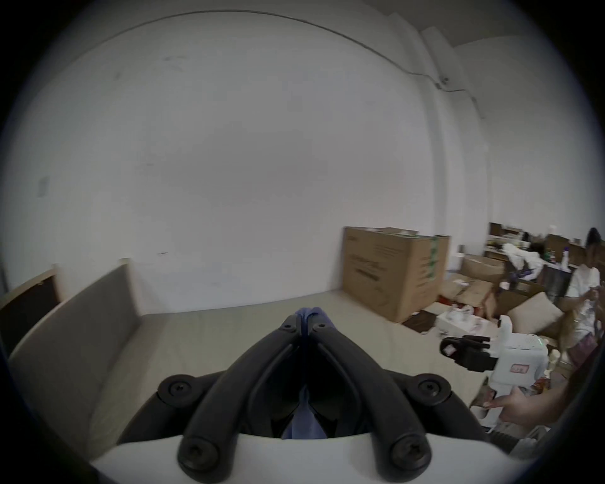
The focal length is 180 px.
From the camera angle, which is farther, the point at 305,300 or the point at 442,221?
the point at 442,221

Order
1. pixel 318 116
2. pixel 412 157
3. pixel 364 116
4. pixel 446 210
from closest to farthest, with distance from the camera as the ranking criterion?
1. pixel 318 116
2. pixel 364 116
3. pixel 412 157
4. pixel 446 210

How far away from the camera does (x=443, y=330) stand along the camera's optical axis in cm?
69.5

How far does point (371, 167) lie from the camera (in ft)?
4.569

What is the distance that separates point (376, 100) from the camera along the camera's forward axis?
130.6cm

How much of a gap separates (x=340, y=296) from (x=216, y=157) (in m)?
1.265

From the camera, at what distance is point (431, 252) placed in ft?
2.970

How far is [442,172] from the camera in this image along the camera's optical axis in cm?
183.0

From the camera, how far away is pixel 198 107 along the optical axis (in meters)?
0.801

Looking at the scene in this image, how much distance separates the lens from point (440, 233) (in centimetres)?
202.3

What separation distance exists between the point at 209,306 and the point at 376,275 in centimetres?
108.5

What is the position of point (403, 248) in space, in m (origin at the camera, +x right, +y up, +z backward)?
(0.529, -0.029, -0.851)

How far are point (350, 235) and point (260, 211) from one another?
2.136ft

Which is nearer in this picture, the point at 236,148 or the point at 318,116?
the point at 236,148

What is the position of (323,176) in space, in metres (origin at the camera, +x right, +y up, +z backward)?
(0.149, 0.473, -1.228)

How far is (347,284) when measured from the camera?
132.5 cm

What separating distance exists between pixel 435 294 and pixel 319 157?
1310 millimetres

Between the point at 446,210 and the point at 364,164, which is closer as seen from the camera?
the point at 364,164

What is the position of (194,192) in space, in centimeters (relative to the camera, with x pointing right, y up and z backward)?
(-63.6, 29.7, -90.3)

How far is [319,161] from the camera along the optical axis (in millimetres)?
1195

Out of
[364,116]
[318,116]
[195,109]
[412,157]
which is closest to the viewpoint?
[195,109]

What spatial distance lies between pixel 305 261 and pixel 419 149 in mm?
1884

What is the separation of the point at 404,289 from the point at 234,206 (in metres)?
1.080
